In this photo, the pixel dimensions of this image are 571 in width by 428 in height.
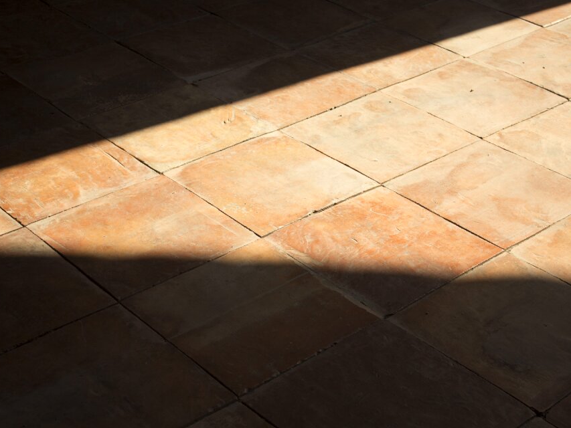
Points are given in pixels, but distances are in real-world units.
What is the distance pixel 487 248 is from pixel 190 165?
1.84 metres

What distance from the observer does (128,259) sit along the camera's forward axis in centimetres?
441

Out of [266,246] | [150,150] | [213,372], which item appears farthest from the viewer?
[150,150]

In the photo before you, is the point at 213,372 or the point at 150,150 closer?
the point at 213,372

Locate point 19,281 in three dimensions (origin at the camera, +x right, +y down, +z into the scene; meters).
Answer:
(-1.33, 0.34, 4.24)

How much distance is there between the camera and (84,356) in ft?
12.6

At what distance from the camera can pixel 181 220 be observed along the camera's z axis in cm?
470

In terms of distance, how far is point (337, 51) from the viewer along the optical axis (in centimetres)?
660

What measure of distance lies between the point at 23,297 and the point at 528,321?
2449 mm

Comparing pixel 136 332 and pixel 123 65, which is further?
pixel 123 65

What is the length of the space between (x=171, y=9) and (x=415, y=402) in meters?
4.63

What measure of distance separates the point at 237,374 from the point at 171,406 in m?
0.34

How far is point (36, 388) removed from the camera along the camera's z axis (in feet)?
12.0

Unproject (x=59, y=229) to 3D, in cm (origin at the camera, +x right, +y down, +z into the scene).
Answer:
(-123, 9, 463)

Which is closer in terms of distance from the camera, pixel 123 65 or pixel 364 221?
pixel 364 221

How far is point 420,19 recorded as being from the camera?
7.14 metres

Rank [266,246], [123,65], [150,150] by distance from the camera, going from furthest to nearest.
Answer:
[123,65] → [150,150] → [266,246]

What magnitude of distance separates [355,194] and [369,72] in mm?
1680

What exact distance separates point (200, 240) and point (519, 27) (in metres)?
3.86

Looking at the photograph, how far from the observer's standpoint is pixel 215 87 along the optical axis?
19.8ft

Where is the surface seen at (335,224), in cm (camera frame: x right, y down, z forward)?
(28, 6, 470)

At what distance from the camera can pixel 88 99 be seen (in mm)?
5869

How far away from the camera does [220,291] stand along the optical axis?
13.8 ft
